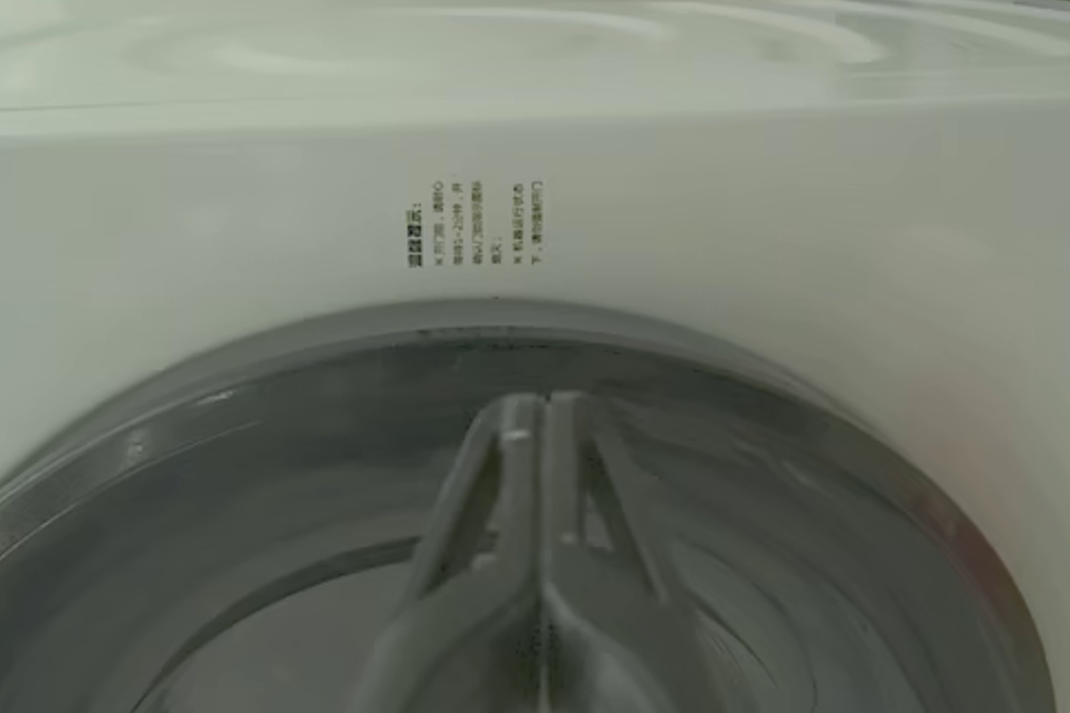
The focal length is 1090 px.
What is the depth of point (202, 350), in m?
0.39
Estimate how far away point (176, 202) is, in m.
0.37
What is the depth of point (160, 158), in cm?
36.3
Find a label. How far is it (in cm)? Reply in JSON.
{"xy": [472, 224], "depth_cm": 38.6}
